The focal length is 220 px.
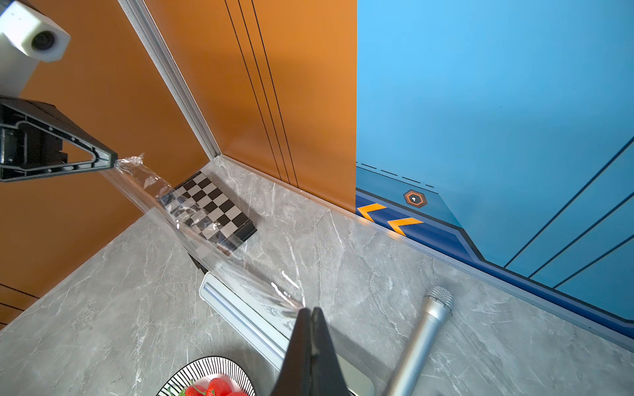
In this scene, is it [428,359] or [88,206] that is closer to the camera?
[428,359]

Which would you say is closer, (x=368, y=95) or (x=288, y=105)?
(x=368, y=95)

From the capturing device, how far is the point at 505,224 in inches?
15.34

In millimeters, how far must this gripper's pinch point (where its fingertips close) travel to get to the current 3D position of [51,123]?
260

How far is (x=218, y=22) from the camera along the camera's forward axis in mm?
476

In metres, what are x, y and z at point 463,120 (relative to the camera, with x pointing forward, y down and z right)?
(0.324, -0.099, 0.224)

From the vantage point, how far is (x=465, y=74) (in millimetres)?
287

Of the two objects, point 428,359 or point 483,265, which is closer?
point 428,359

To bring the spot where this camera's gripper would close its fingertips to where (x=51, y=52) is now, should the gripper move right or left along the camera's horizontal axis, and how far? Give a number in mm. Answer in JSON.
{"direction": "left", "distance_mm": 228}

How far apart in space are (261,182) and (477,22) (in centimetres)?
61.5

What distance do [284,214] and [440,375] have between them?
45.4 centimetres

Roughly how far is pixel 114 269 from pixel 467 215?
2.831ft

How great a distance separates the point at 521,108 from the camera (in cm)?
27.6

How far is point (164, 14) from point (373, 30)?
22.06 inches

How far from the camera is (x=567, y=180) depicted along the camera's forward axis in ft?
0.977

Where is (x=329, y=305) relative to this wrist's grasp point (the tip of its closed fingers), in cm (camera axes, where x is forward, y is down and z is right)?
(36.8, 16.7, 3.9)

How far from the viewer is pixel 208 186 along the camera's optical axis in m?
0.700

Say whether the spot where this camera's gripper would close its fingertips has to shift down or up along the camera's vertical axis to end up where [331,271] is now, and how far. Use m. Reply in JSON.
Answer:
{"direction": "down", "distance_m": 0.115}

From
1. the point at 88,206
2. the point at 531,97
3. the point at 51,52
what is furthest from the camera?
the point at 88,206

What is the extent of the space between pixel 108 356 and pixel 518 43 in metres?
0.828

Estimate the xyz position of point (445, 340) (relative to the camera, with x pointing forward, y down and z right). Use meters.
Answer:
(0.397, 0.245, 0.242)

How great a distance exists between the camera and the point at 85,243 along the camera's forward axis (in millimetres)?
636

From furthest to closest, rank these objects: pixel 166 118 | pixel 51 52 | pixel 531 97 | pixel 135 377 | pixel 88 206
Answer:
pixel 166 118 > pixel 88 206 > pixel 135 377 > pixel 531 97 > pixel 51 52

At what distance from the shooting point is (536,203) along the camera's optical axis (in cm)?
33.9

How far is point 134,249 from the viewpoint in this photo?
0.634 meters

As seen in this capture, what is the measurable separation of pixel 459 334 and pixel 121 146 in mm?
934

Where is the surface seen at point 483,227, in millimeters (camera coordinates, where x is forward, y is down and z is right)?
(418, 59, 327)
